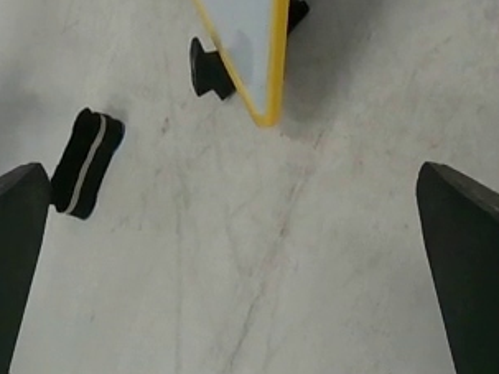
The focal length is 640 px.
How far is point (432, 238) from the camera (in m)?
0.143
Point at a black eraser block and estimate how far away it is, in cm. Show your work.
Position in the image: (96, 135)
Opposite edges: (64, 213), (104, 116)
Size in pixels = √((104 − 64)² + (213 − 116)²) = 105 px
Actual size ≈ 7.0 cm
Depth = focal length × actual size ÷ size in pixels = 640 × 7.0 ÷ 105 = 42.7 cm
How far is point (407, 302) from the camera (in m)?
0.238
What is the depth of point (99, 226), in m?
0.420
